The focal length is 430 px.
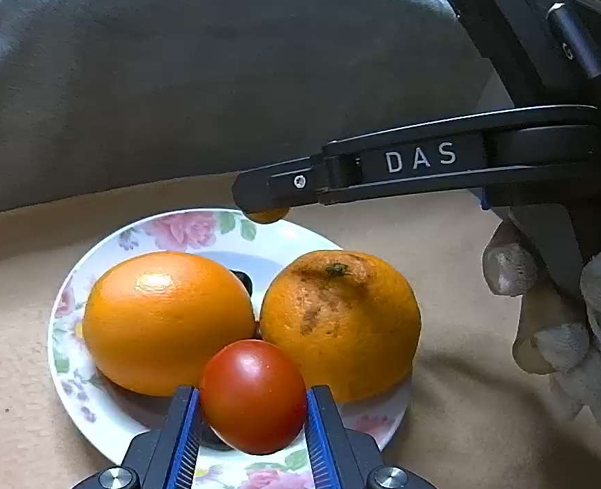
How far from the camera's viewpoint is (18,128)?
19.9 centimetres

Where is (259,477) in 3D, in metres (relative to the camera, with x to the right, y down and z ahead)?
(-0.014, 0.089, 0.145)

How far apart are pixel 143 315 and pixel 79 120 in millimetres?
146

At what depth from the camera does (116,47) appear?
213 millimetres

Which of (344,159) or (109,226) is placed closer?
(344,159)

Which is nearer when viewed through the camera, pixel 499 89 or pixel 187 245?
pixel 187 245

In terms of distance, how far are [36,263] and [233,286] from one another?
142 mm

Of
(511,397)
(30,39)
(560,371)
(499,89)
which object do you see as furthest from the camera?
(499,89)

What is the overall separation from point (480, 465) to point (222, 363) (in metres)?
0.167

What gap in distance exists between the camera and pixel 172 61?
242 millimetres

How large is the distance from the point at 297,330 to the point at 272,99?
20.1cm

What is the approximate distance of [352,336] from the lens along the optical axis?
161 millimetres

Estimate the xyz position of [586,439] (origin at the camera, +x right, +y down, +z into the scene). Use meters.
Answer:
(0.199, 0.123, 0.218)

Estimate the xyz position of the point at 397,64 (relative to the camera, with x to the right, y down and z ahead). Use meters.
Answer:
(0.088, -0.160, 0.347)

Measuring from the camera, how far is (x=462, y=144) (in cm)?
10.4

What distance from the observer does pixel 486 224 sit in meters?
0.398

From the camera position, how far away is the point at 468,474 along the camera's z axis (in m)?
0.186

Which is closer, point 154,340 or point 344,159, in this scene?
point 344,159

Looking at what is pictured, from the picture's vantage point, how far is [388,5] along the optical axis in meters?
0.303

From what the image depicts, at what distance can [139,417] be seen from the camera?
0.161 meters

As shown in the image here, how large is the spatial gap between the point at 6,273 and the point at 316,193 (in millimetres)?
195

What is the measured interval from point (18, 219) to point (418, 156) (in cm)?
24.5

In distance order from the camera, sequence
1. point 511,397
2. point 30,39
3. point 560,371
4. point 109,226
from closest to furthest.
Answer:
point 560,371 → point 30,39 → point 511,397 → point 109,226
